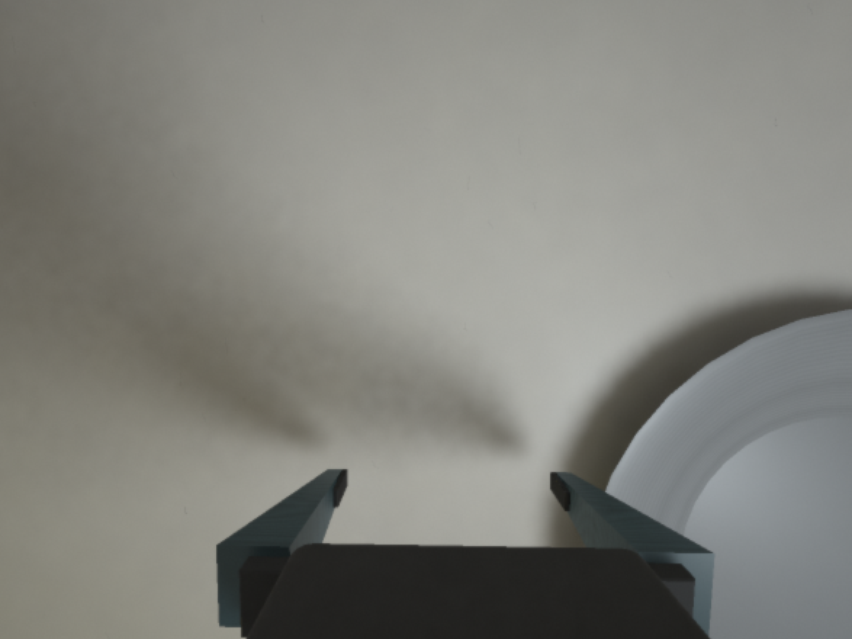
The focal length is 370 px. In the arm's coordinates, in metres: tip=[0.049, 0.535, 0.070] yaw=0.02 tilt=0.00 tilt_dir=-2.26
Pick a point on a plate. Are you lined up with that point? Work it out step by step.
Plate: pixel (781, 494)
Going straight down, the gripper lands at: (446, 459)
Offset right in the image ≈ 0.153 m
Offset up in the image ≈ -0.012 m
Image right, in the arm's axes = (cos(yaw), sin(yaw)) = (cos(0.02), sin(0.02)) = (1.000, 0.020)
Image up, in the arm's axes = (-sin(yaw), cos(yaw)) = (-0.020, 1.000)
Move = offset right · image right + offset up · image up = 0.153 · (1.000, 0.020) + (-0.012) · (-0.020, 1.000) = (0.153, -0.009) m
New position = tip + move = (0.049, 0.535) + (0.153, -0.009) = (0.202, 0.526) m
Distance to move = √(0.153² + (-0.009)²) = 0.153 m
Lined up (within 0.02 m)? 0.153 ≥ 0.02, so no
